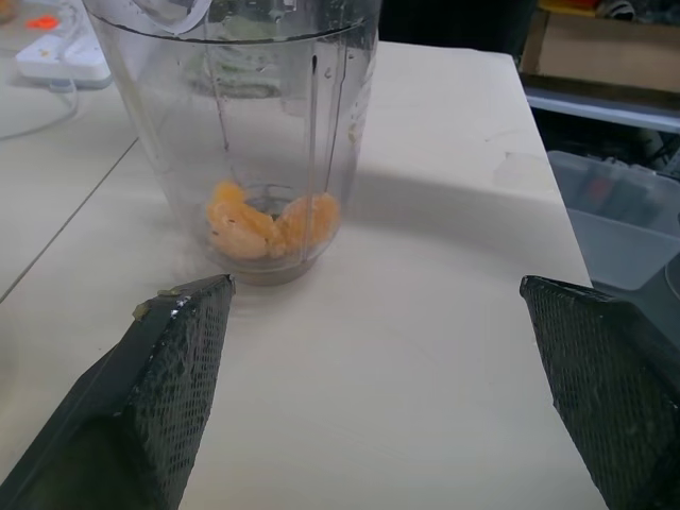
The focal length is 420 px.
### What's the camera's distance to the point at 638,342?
Depth: 2.5 in.

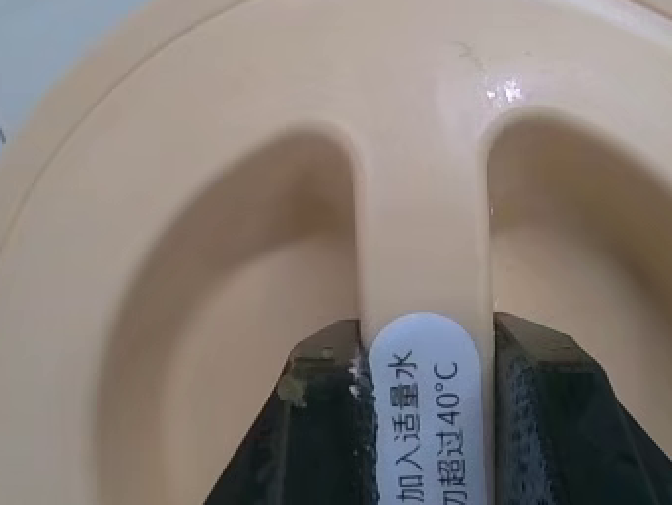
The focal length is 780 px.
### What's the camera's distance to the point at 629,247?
Depth: 4.3 in.

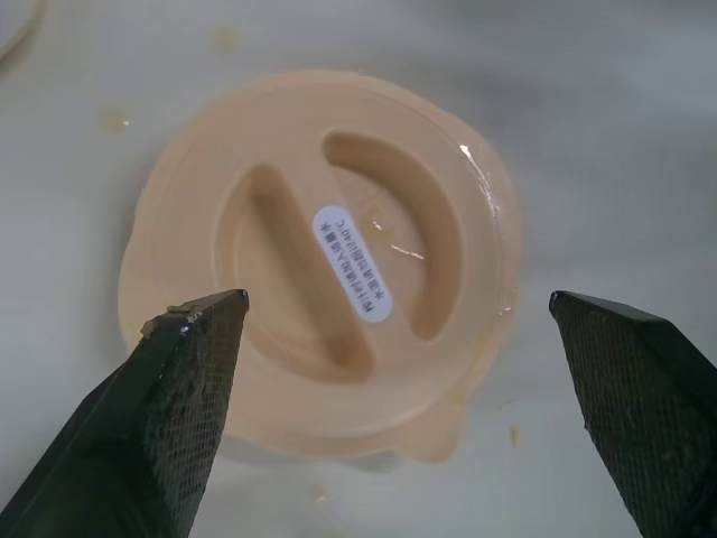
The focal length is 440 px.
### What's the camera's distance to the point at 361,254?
Depth: 5.8 in.

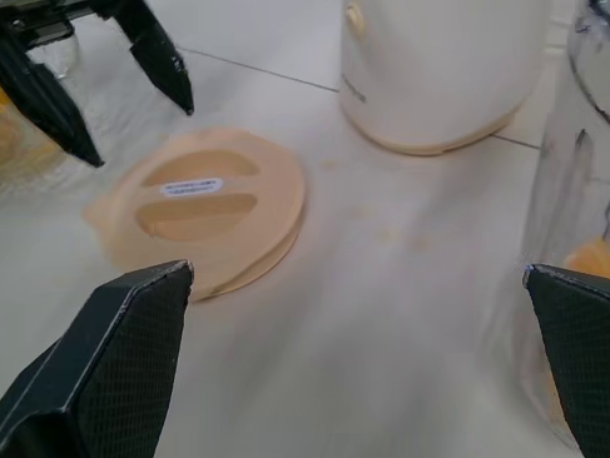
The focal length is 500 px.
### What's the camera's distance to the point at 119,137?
Depth: 14.8 in.

